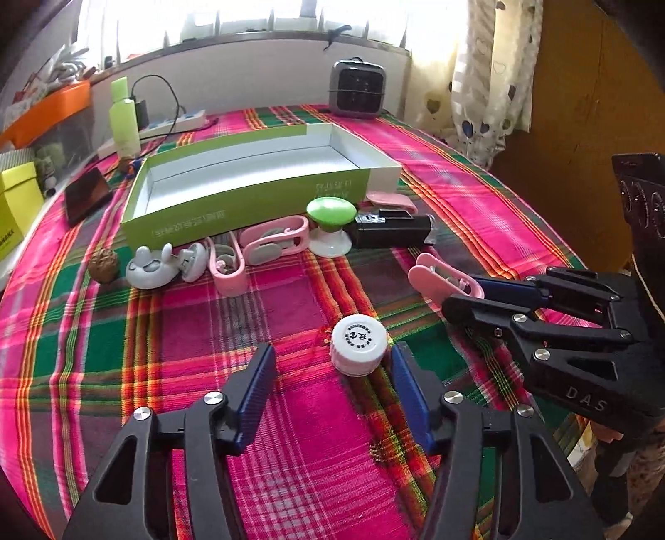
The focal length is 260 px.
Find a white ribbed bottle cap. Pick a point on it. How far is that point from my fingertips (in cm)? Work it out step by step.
Where the fingertips would meet: at (332, 348), depth: about 13.1 cm
White ribbed bottle cap: at (358, 349), depth: about 11.3 cm
Ahead = object depth - fingertip depth = 11.3 - 13.1 = -1.8 cm
Right of the fingertips: about 1.2 cm
Down from the fingertips: about -0.5 cm
Straight-line distance = sqrt(ahead^2 + right^2 + down^2) = sqrt((-1.8)^2 + 1.2^2 + (-0.5)^2) = 2.2 cm
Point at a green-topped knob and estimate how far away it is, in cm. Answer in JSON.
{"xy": [331, 212], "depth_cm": 16.2}
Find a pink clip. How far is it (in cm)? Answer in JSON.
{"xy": [437, 276], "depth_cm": 14.0}
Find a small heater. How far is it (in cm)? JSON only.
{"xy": [357, 89], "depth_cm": 41.3}
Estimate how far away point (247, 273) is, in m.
0.161
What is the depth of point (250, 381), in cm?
8.6
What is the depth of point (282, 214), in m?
0.196
